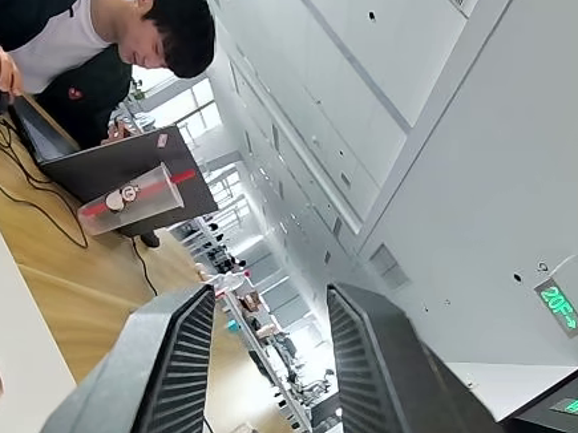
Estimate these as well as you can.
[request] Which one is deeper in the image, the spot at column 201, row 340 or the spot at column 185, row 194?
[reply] spot at column 185, row 194
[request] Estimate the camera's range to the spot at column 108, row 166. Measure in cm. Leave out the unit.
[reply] 69.7
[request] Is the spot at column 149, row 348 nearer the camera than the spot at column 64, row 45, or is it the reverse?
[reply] spot at column 149, row 348
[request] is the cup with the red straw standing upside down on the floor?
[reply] no, it's up on the wooden table.
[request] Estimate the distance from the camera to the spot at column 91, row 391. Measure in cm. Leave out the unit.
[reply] 5.9
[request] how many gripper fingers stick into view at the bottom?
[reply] two
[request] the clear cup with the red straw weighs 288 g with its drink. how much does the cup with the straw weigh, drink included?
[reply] 288 g
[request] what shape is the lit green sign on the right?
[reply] rectangular
